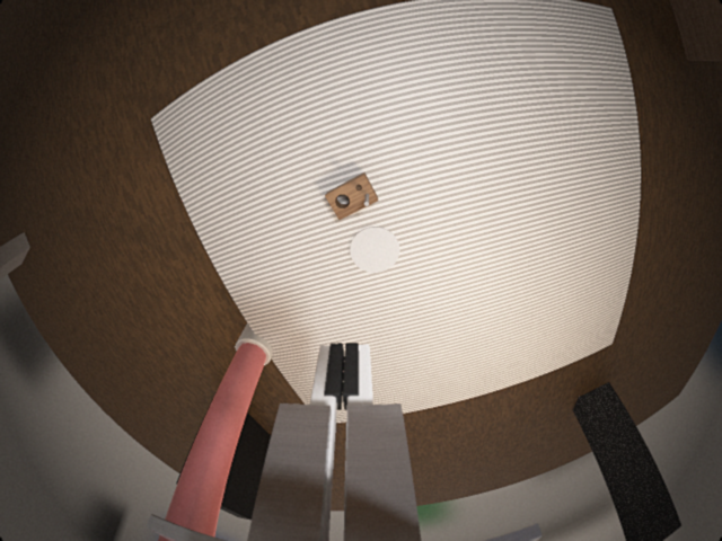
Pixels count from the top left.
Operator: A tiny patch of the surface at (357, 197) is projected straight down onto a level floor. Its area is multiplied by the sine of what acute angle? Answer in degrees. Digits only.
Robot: 90
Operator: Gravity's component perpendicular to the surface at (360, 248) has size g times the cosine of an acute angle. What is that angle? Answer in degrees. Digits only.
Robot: 0
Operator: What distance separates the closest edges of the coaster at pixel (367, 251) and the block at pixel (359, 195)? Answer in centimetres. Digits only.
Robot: 4
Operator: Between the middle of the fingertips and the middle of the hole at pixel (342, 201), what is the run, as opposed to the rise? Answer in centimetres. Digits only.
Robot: 3
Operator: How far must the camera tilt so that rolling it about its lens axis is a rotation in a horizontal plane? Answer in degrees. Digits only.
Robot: 28
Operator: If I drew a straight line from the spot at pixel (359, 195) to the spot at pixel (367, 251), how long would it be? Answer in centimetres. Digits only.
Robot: 11
